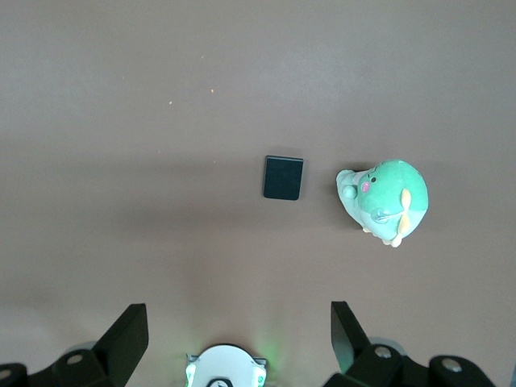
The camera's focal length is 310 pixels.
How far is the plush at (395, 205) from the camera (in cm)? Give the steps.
Real span ≈ 11.6 cm
Edges: (361, 171), (416, 226)
Span in pixels = √((416 - 361)² + (226 - 171)²) = 78 px
Distance = focal length × real span / span in pixels = 310 × 11.6 / 78 = 46.1 cm
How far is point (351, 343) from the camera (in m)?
0.11
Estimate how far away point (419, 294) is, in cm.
68.2
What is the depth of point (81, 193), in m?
0.64
